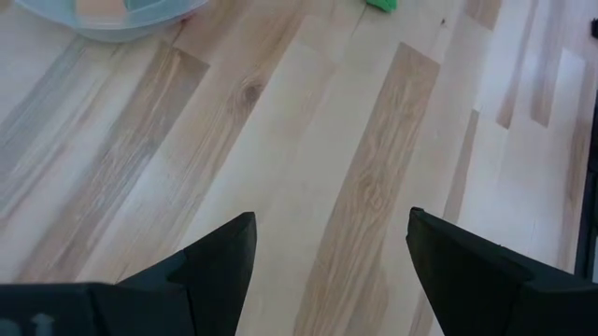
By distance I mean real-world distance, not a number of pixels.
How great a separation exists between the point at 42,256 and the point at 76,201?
0.04m

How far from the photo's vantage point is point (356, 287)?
0.22 m

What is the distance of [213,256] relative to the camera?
7.1 cm

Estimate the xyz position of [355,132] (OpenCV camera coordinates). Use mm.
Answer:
(44, -32, 250)

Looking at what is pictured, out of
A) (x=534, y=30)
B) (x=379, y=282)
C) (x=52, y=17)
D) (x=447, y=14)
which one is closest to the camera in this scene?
(x=52, y=17)

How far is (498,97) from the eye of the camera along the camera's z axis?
0.30 m

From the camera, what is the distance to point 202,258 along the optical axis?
2.75 inches

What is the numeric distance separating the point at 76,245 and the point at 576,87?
484 mm

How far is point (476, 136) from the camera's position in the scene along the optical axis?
28.0 cm

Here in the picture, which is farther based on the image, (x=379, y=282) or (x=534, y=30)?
(x=534, y=30)

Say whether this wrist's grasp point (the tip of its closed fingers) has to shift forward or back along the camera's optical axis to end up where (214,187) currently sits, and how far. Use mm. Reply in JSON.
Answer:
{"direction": "forward", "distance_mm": 103}

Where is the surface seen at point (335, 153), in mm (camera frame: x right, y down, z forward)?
(27, -14, 241)

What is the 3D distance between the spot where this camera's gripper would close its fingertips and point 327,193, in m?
0.12

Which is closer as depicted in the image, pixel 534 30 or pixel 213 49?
pixel 213 49

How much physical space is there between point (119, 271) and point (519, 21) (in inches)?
17.49

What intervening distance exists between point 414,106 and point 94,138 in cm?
25.1

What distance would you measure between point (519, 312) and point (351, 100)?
0.710 ft

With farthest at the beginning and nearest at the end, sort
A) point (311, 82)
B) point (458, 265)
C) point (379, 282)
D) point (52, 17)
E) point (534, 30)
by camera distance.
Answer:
point (534, 30) → point (311, 82) → point (379, 282) → point (52, 17) → point (458, 265)

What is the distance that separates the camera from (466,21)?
1.018 ft

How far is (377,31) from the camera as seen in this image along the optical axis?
27.8 cm

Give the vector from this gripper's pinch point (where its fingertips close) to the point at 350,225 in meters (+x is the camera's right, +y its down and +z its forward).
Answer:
(0.027, 0.022, 0.121)

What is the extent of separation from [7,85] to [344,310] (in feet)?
0.89

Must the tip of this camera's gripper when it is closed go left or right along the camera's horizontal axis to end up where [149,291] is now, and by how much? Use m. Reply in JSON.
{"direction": "left", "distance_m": 0.034}

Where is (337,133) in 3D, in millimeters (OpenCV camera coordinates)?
(29, -30, 245)

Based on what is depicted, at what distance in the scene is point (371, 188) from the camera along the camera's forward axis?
0.24m

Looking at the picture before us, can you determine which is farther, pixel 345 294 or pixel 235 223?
pixel 345 294

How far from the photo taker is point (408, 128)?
0.864ft
